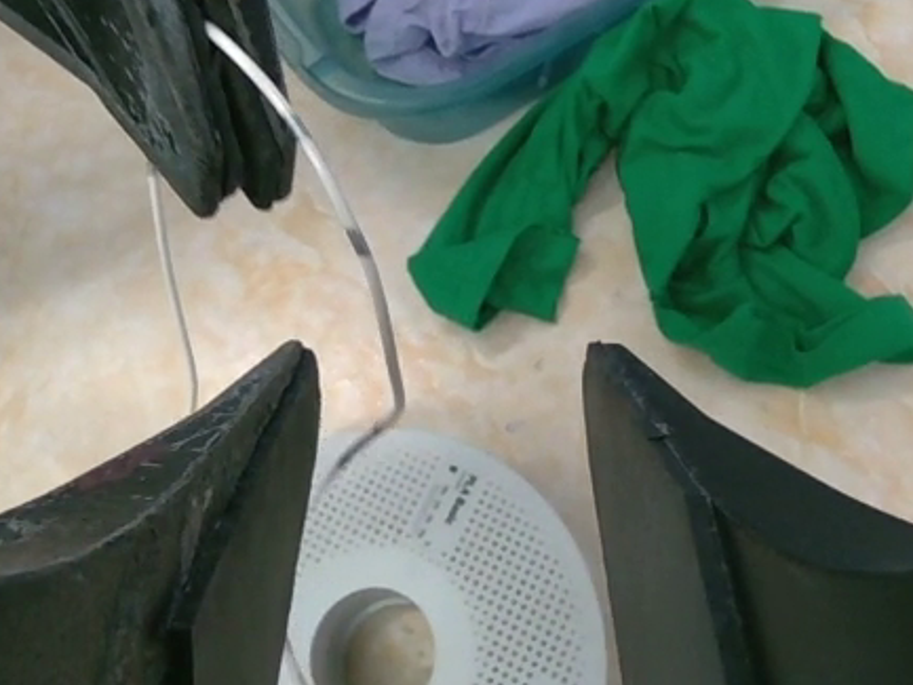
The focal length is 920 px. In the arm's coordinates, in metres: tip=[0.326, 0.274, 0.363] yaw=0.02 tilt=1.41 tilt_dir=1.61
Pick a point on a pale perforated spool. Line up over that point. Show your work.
Pale perforated spool: at (431, 525)
Going straight down, the gripper lands at: (517, 621)
Offset right in the picture ≈ -0.039 m
Offset up in the picture ≈ 0.041 m
Picture right, in the arm's axes = (cos(yaw), sin(yaw)) = (cos(0.02), sin(0.02)) = (1.000, 0.020)
Picture up, in the arm's axes = (-sin(yaw), cos(yaw)) = (-0.020, 1.000)
Move = offset right * picture right + offset up * picture up = -0.039 * (1.000, 0.020) + 0.041 * (-0.020, 1.000) = (-0.040, 0.040) m
Target = tip + move = (0.326, 0.274) + (-0.040, 0.040) = (0.286, 0.314) m
Length of the move = sqrt((-0.040)^2 + 0.040^2) = 0.057 m
Lined up already (within 0.02 m)? 0.057 >= 0.02, so no
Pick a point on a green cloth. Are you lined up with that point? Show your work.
Green cloth: at (755, 125)
Going straight down, the gripper lands at: (517, 621)
Offset right in the picture ≈ 0.137 m
Offset up in the picture ≈ 0.254 m
Picture right, in the arm's axes = (cos(yaw), sin(yaw)) = (cos(0.02), sin(0.02)) = (1.000, 0.020)
Picture up, in the arm's axes = (-sin(yaw), cos(yaw)) = (-0.020, 1.000)
Move = offset right * picture right + offset up * picture up = 0.137 * (1.000, 0.020) + 0.254 * (-0.020, 1.000) = (0.132, 0.257) m
Target = tip + move = (0.326, 0.274) + (0.132, 0.257) = (0.458, 0.531) m
Length of the move = sqrt(0.132^2 + 0.257^2) = 0.289 m
Lined up (within 0.02 m)? 0.289 >= 0.02, so no
